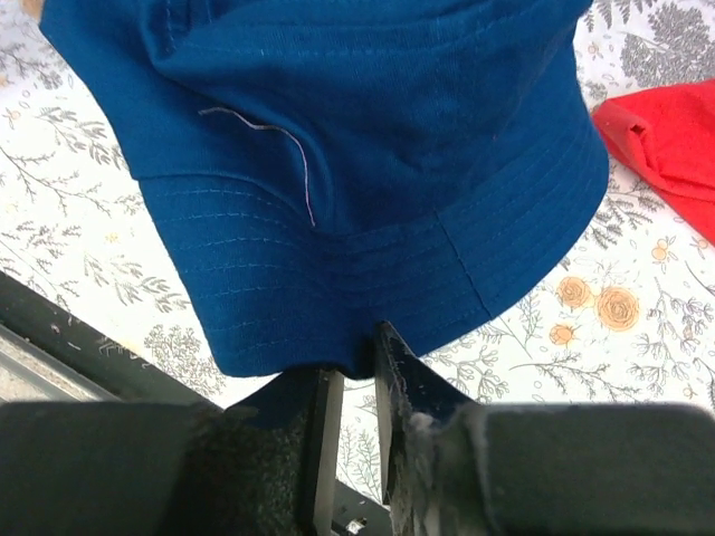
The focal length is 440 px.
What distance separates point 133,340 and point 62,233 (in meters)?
0.117

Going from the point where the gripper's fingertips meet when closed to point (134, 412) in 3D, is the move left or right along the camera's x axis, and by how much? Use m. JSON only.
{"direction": "left", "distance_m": 0.017}

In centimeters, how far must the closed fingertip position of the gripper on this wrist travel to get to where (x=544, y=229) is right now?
8.6

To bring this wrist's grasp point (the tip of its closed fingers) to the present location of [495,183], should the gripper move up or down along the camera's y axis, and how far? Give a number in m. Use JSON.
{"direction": "up", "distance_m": 0.053}

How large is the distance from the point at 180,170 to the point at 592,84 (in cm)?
42.4

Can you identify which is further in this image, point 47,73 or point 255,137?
point 47,73

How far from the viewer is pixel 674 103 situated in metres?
0.382

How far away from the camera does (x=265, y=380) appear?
36.5cm

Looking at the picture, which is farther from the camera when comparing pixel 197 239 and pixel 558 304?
pixel 558 304

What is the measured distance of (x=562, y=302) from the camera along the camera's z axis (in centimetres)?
38.0

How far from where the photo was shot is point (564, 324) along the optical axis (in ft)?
1.238

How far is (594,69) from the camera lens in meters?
0.416

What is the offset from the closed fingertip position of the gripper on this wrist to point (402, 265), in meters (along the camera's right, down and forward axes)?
(0.016, -0.022, 0.018)

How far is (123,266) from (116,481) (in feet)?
1.307

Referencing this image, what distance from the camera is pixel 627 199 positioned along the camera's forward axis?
0.396 m

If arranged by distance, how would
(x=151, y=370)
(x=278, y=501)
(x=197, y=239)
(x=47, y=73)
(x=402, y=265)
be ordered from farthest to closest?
1. (x=47, y=73)
2. (x=151, y=370)
3. (x=402, y=265)
4. (x=197, y=239)
5. (x=278, y=501)

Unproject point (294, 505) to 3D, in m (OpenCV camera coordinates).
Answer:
(-0.009, 0.033, 0.061)

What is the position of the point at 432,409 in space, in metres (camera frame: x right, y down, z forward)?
(0.012, 0.023, 0.075)

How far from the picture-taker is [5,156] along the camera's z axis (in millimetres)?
393

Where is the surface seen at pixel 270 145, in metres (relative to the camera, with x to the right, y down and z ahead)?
(-0.030, -0.042, 0.143)

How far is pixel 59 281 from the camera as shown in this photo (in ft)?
1.235

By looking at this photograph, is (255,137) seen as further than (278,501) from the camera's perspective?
Yes

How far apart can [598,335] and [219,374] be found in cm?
32.6

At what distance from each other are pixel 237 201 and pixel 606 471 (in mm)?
118

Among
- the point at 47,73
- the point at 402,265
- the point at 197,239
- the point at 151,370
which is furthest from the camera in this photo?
the point at 47,73

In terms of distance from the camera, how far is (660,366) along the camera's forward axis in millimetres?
373

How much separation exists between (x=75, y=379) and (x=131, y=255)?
0.372 feet
